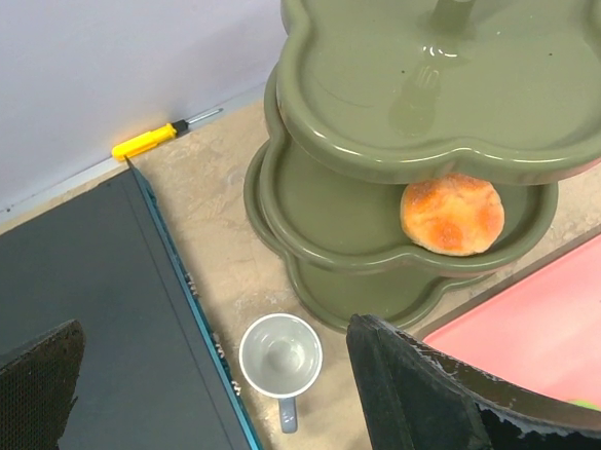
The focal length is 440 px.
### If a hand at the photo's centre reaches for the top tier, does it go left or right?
Right

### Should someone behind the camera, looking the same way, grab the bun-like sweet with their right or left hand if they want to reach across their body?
Left

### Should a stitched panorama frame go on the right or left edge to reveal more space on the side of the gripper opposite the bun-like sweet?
Left

